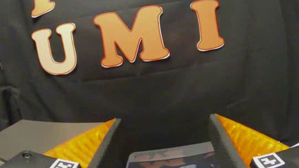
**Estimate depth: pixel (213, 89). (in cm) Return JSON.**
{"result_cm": 100.0}

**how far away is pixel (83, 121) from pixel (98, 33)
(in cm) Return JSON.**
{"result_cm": 61.9}

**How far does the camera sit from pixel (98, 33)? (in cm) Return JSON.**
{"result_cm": 89.1}

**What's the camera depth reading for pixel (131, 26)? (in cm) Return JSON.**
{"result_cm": 88.8}

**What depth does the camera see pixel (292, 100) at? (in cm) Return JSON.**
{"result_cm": 104.3}

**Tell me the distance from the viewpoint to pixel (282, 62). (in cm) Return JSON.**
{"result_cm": 97.3}

